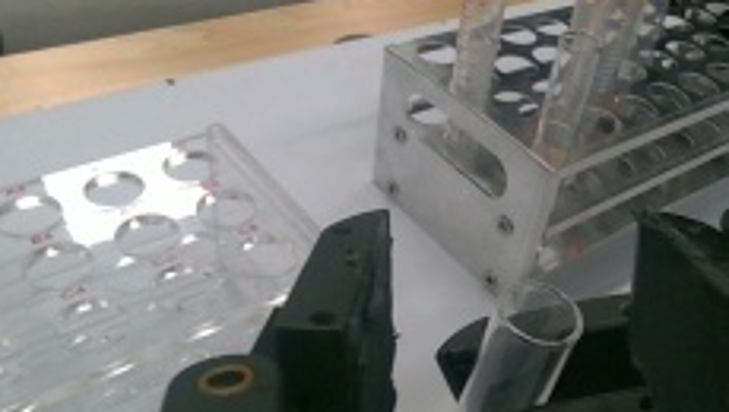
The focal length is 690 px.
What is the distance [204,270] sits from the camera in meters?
0.19

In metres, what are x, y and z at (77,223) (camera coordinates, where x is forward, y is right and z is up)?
(0.205, -0.080, -0.005)

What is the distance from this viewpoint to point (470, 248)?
0.29 m

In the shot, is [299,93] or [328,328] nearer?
[328,328]

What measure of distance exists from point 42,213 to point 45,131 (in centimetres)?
16.9

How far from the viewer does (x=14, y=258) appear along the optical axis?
19.3 cm

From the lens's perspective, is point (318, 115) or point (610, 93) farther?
point (318, 115)

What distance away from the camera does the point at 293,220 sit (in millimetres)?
211

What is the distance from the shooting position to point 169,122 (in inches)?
14.72

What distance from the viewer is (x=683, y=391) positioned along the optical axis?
77 millimetres

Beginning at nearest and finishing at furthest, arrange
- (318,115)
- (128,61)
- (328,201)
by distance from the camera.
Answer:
(328,201), (318,115), (128,61)

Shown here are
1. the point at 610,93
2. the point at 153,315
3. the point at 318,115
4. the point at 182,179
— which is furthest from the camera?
the point at 318,115

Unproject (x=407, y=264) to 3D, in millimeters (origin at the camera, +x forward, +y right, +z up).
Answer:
(302, 20, -26)

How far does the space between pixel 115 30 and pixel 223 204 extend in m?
1.90

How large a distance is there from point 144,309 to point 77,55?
0.33m

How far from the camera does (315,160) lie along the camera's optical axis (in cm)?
35.9

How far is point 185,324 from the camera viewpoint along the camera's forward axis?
0.18 meters

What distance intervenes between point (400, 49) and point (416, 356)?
13.1 centimetres

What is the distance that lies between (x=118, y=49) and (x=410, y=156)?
0.823ft

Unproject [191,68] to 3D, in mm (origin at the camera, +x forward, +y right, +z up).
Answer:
(461, -108, 87)

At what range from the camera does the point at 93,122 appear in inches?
14.48

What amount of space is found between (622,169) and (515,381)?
6.74 inches

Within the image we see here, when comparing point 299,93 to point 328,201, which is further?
point 299,93
